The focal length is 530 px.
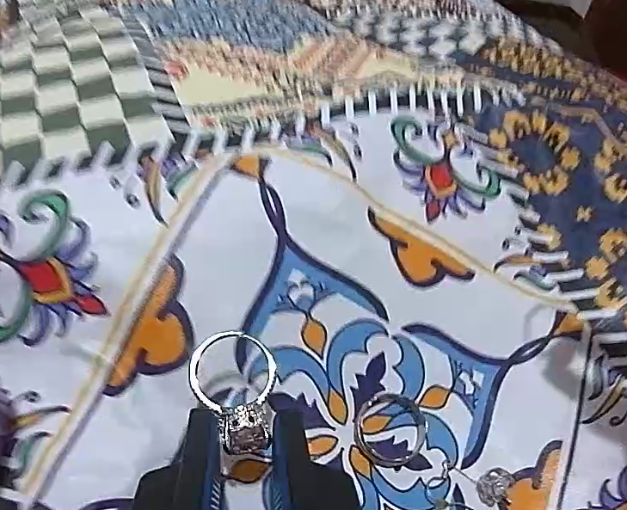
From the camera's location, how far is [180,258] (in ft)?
0.482

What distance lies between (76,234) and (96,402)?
1.90 inches

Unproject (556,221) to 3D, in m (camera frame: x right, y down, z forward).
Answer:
(0.098, -0.015, 0.198)

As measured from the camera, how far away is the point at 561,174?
0.206m

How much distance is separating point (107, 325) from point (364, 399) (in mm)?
78

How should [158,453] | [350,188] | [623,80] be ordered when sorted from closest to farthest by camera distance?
[158,453], [350,188], [623,80]

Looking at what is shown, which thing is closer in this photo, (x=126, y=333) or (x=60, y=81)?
(x=126, y=333)

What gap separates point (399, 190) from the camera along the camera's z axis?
0.600ft

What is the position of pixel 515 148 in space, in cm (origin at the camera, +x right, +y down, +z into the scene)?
(8.7, -4.6, 21.3)

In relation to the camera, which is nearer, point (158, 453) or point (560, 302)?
point (158, 453)

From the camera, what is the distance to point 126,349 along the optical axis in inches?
5.47

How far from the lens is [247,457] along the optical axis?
0.458ft

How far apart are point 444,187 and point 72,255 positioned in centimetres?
12.9

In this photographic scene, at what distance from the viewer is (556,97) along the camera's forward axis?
236 millimetres

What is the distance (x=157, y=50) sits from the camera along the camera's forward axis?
202 millimetres

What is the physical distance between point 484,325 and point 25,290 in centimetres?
14.7

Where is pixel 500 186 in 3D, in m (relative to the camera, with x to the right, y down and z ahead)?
(0.074, -0.028, 0.199)

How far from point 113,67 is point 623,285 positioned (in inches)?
8.28

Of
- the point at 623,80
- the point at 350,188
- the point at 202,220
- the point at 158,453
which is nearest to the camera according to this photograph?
the point at 158,453

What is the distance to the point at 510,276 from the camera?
0.184 meters

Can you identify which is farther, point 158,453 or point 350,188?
point 350,188

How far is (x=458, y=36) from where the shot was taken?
320mm

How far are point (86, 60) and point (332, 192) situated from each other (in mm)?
115
